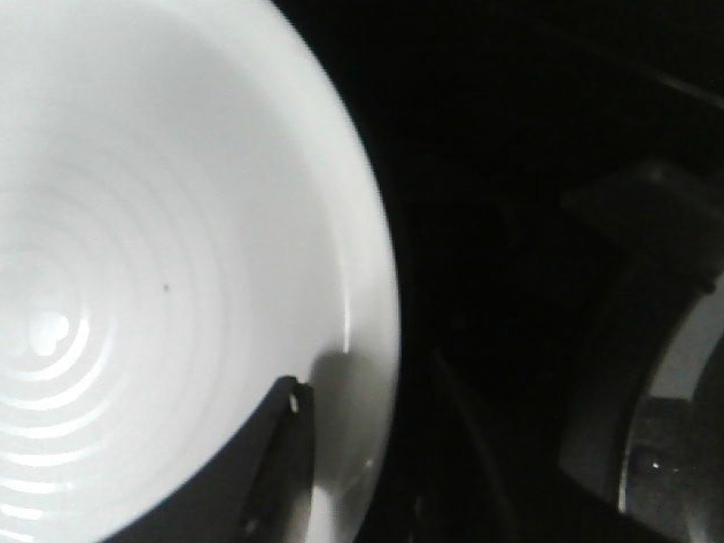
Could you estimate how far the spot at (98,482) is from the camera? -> Approximately 5.0 inches.
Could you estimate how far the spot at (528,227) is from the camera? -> Approximately 4.9 inches.
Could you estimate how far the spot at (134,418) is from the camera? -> Approximately 5.0 inches.
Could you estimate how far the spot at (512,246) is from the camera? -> Approximately 4.9 inches.
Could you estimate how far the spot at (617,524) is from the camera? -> Approximately 2.6 inches.
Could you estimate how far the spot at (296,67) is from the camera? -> Approximately 4.1 inches.
